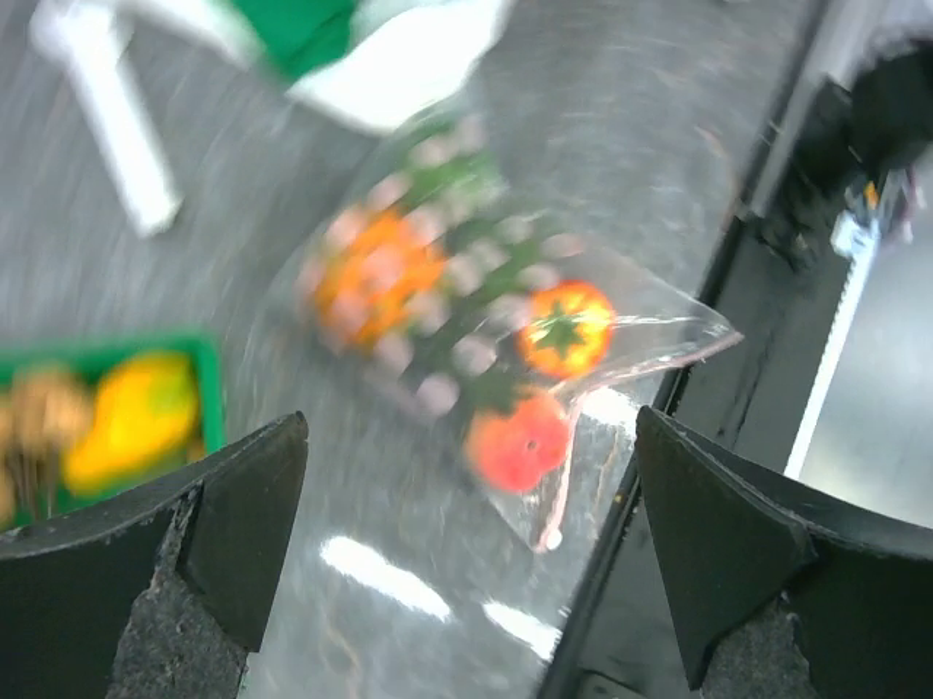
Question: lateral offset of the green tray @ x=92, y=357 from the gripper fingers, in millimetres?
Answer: 257 mm left, roughly.

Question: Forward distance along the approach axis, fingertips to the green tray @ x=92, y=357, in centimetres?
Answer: Around 16.1 cm forward.

